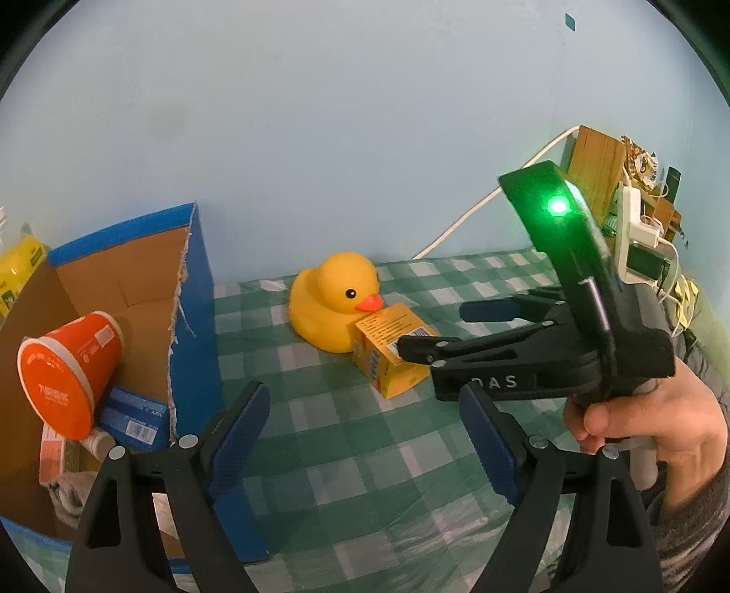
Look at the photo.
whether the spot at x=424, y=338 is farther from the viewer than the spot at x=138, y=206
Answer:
No.
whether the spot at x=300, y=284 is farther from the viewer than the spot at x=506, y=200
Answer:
No.
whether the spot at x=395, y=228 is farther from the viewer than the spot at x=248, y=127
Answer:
Yes.
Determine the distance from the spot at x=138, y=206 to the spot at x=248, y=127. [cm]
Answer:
14.9 cm.
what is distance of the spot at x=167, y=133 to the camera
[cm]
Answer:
18.8 cm.
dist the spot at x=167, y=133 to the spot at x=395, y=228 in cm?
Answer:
30.0 cm.
